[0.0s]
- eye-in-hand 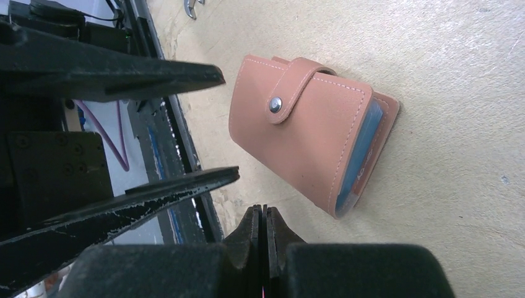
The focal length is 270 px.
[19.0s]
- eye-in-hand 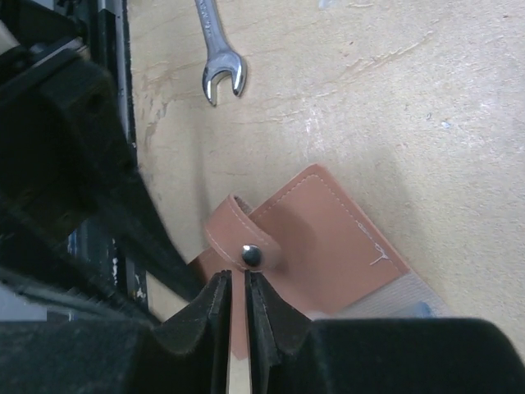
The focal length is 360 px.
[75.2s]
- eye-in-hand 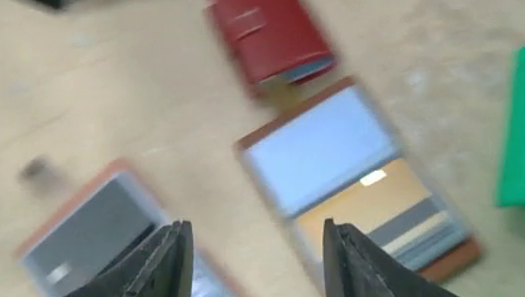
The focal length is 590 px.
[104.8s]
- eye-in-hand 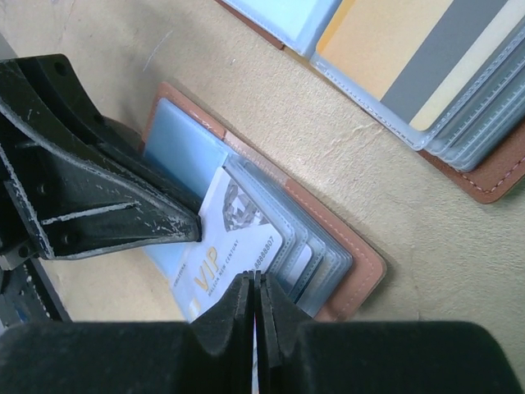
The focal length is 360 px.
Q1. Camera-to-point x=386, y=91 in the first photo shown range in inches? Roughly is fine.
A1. 6 in

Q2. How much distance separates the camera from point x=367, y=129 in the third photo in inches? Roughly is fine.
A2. 17 in

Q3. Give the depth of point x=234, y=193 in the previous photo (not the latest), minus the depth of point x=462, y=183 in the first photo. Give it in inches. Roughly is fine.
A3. 12 in

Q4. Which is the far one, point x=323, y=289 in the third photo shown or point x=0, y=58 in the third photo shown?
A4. point x=0, y=58 in the third photo shown

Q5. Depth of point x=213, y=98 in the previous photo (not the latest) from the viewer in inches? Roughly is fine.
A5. 19 in

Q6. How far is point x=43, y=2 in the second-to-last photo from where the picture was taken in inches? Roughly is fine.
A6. 13 in

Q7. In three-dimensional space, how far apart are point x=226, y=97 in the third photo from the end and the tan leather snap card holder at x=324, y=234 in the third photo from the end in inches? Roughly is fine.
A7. 5 in

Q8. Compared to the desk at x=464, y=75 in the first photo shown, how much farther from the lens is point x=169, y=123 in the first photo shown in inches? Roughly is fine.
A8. 9 in

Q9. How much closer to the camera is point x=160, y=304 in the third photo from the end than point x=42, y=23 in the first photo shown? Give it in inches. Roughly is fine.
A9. 3 in

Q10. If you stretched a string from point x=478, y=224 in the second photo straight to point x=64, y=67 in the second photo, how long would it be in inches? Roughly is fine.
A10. 7 in

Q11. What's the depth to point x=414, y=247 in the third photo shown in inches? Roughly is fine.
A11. 15 in

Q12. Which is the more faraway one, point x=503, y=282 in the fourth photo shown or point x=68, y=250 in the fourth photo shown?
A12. point x=68, y=250 in the fourth photo shown

